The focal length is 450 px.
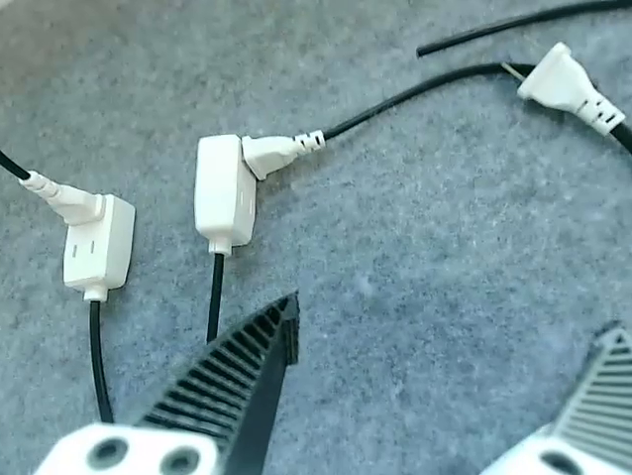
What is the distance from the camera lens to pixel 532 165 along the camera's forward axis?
0.19 meters

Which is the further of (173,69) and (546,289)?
(173,69)

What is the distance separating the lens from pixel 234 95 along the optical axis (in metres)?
0.26

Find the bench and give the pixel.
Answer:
(415,228)

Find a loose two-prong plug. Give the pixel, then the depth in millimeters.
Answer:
(564, 83), 181 millimeters

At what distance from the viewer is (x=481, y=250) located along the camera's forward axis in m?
0.18

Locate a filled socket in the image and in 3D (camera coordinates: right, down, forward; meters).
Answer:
(225, 193), at (-0.041, -0.020, 0.202)

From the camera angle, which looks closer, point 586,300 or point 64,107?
point 586,300

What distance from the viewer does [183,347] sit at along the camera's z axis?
214 mm

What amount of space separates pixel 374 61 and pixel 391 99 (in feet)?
0.09

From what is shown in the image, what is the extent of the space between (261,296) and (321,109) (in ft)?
0.33

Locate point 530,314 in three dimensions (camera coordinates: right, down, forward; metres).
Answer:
(0.080, 0.029, 0.169)

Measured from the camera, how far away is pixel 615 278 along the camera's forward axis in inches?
6.42

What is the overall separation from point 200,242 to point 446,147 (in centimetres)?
12.9

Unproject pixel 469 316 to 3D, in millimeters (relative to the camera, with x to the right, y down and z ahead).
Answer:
(60, 31, 176)

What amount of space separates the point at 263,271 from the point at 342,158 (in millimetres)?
67

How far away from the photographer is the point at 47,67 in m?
0.33

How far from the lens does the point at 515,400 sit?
0.16 m

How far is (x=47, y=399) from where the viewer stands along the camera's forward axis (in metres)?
0.23

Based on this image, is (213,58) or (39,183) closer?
(39,183)
